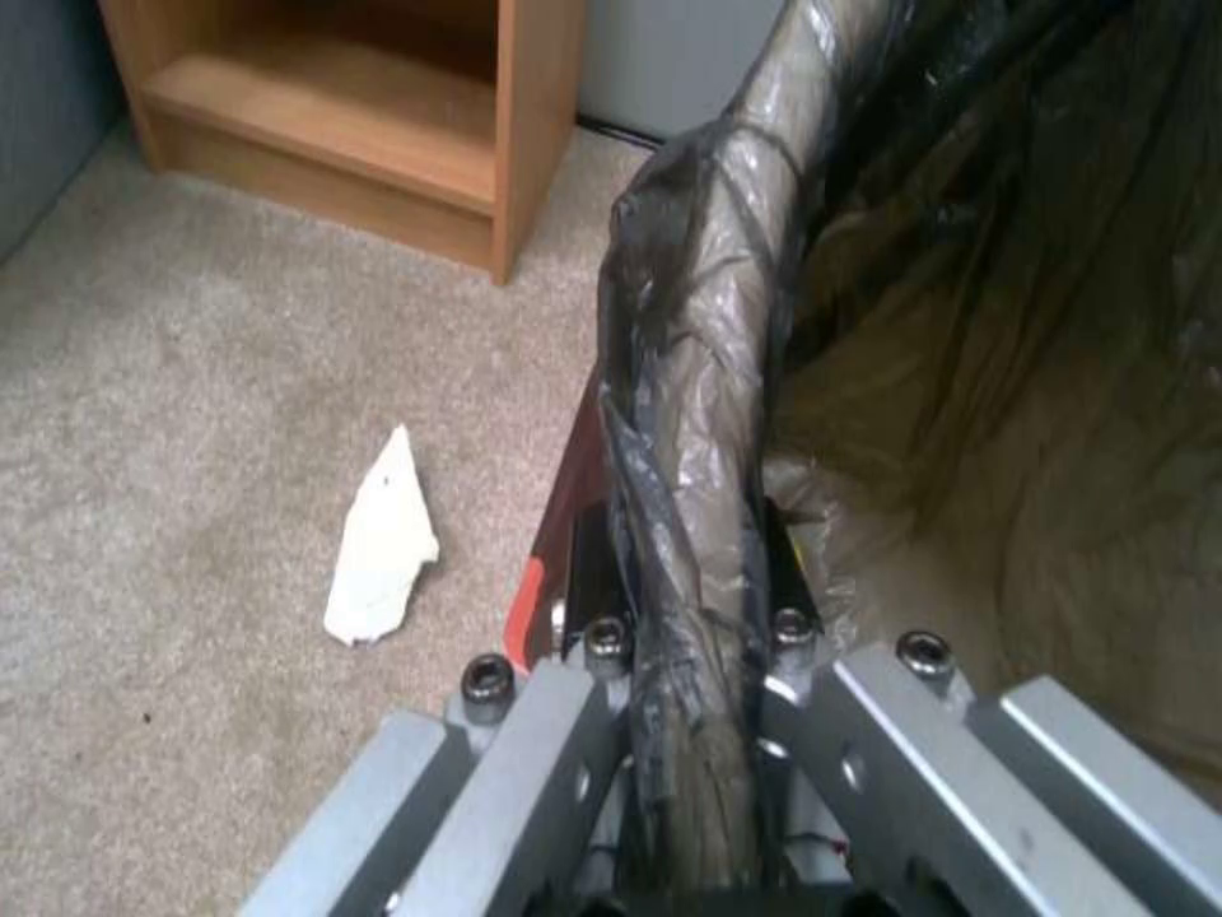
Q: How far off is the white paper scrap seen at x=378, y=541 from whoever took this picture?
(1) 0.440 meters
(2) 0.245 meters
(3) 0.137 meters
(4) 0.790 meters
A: (1)
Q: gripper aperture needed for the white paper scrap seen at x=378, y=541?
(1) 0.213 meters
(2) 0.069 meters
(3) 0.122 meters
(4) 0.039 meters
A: (2)
